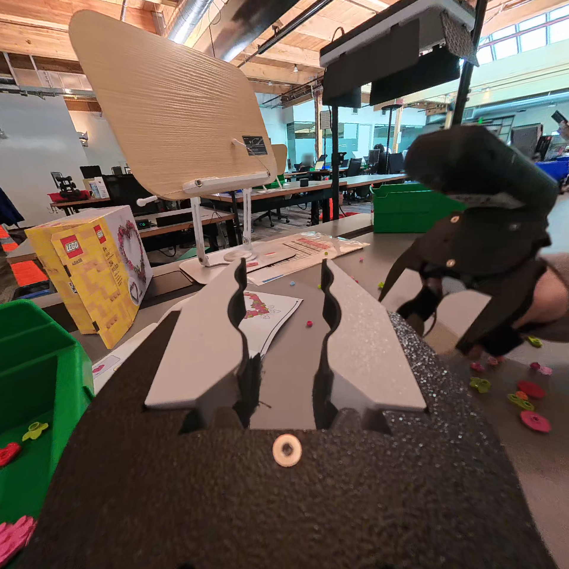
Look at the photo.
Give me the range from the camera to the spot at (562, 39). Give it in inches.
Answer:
About 174.7 inches.
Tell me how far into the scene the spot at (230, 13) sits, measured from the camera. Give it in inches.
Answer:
About 124.1 inches.
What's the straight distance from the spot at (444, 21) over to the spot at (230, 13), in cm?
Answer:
About 425.7 centimetres.
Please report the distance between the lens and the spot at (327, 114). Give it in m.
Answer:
About 4.865 metres.
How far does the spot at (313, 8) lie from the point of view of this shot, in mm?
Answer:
About 3531 millimetres.
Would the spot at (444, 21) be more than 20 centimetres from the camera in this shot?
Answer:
Yes.
